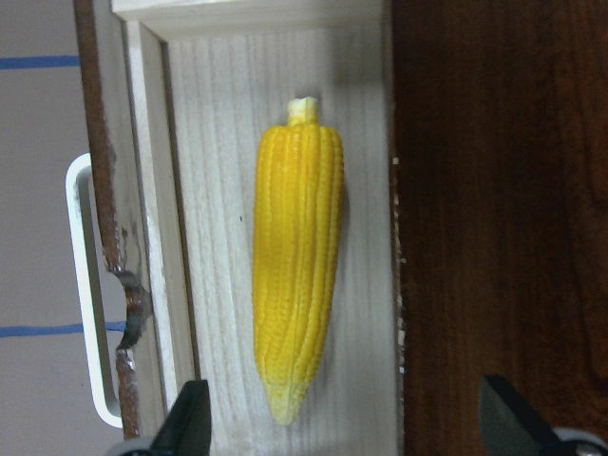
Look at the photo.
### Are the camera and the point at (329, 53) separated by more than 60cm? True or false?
false

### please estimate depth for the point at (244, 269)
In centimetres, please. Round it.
approx. 27cm

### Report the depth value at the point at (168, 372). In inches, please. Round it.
approx. 10in

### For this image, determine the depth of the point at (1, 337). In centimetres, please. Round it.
approx. 45cm

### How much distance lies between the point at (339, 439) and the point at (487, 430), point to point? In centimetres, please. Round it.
approx. 18cm

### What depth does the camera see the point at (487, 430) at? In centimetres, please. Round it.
approx. 13cm

